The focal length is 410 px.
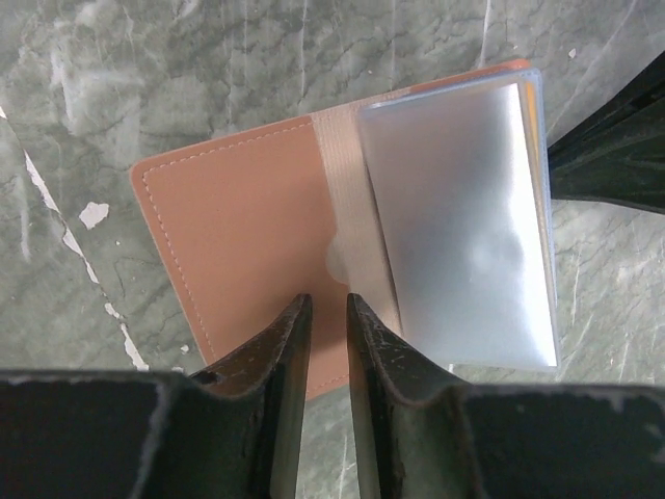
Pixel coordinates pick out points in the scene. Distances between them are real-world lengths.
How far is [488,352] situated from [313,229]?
0.075 m

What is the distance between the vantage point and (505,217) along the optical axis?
132 mm

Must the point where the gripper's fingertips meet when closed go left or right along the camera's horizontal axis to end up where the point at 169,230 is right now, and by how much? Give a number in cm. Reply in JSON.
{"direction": "left", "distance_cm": 5.4}

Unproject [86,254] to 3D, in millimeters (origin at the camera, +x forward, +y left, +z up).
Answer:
(125, 76, -1)

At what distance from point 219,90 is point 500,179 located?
0.311ft

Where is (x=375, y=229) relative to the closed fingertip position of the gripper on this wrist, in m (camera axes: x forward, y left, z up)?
(0.004, -0.015, 0.027)

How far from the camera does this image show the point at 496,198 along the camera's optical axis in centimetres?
13.3

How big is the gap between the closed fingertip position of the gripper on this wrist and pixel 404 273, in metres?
0.029

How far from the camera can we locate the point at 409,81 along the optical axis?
152 millimetres

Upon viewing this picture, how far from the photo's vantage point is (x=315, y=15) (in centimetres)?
13.5

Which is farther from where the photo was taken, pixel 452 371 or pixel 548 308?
pixel 452 371

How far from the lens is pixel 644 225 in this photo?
0.719 ft

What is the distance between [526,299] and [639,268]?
14.2cm

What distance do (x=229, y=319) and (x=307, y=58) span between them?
94 mm

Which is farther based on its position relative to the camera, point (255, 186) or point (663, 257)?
point (663, 257)

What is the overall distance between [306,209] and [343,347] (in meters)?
0.058

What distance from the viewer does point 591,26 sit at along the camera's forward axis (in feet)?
0.586

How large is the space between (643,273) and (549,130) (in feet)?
0.372

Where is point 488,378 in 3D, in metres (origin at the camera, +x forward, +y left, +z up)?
(0.199, -0.078, -0.062)

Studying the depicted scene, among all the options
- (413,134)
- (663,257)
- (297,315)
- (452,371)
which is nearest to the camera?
(297,315)

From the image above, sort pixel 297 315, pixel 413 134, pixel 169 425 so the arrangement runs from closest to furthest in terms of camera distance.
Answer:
pixel 169 425
pixel 297 315
pixel 413 134

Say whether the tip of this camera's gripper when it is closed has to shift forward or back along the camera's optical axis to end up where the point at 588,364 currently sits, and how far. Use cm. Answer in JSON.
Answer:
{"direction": "forward", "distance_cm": 7.6}

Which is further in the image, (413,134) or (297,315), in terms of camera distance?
(413,134)

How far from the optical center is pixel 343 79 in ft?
0.471

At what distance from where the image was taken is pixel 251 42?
0.130 m

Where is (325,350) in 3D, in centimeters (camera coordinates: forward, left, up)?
(16.0, 0.2, -3.9)

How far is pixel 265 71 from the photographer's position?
13.4cm
